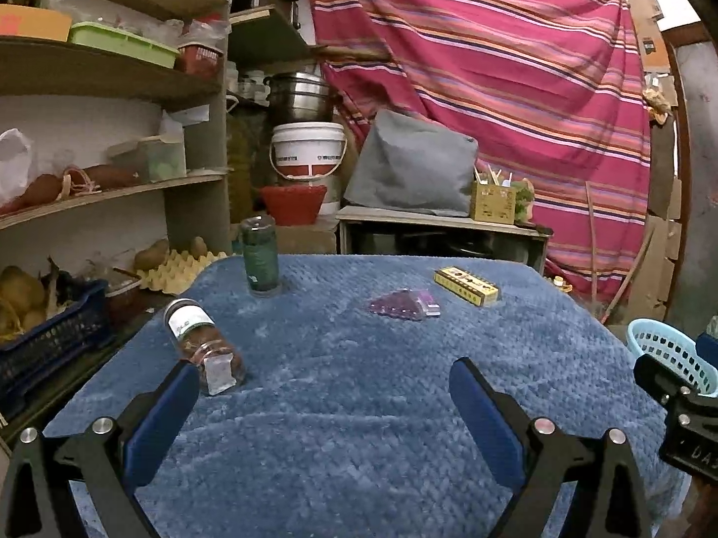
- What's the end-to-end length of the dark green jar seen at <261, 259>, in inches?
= 4.8
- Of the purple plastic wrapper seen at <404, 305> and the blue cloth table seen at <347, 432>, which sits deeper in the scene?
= purple plastic wrapper
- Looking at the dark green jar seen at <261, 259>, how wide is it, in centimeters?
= 5.6
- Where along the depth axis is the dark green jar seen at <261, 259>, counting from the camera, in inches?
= 18.3
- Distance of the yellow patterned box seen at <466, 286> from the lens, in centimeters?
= 47.1
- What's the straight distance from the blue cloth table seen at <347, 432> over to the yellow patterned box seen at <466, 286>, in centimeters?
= 34.4
